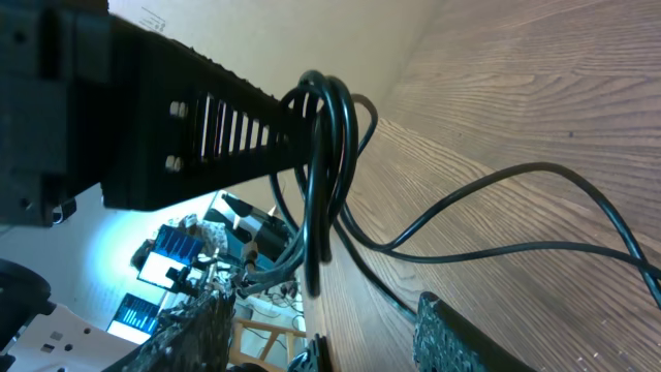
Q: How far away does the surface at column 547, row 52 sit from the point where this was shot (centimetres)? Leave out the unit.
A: 40.3
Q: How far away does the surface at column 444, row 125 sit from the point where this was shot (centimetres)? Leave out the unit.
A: 53.9
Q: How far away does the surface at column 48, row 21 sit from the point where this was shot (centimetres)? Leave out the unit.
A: 8.7
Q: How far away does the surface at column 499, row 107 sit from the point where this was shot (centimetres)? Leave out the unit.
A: 43.6
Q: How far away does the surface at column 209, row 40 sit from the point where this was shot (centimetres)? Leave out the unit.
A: 77.6
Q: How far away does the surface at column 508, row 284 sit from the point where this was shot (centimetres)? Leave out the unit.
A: 30.7
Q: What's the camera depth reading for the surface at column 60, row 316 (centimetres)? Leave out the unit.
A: 30.0
